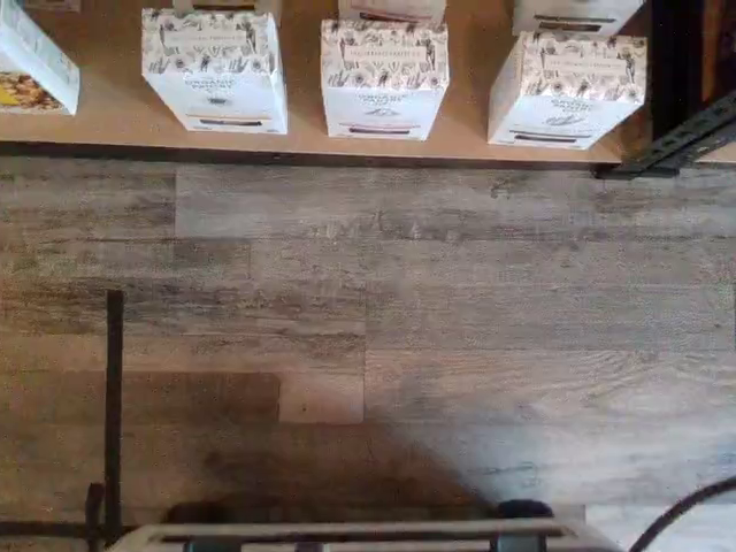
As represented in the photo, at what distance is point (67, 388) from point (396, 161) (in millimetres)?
505

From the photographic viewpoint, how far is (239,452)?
0.87 metres

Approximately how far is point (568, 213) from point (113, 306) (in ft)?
1.97

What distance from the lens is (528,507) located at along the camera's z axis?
31.89 inches

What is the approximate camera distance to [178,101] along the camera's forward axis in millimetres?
732

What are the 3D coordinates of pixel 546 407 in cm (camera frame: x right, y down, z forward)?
(21.8, 15.3, 89.6)

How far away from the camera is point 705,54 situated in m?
0.73

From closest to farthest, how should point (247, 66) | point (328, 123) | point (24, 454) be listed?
point (247, 66) → point (328, 123) → point (24, 454)

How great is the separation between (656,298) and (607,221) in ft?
0.39

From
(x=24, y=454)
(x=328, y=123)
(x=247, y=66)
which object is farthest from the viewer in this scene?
(x=24, y=454)

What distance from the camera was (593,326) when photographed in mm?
907

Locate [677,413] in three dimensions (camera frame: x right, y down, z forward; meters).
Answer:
(0.389, 0.162, 0.906)

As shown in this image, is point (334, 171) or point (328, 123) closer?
point (328, 123)

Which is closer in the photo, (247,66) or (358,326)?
(247,66)

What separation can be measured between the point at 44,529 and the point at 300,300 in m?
0.42

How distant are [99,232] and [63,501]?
1.106 feet

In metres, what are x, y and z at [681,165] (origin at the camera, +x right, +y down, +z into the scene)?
(0.387, -0.158, 0.891)

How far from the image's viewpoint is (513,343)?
900 mm

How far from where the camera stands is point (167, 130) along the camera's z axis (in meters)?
0.83

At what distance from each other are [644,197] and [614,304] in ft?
0.49

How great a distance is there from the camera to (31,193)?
0.89 m

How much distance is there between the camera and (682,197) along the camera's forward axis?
92.7cm
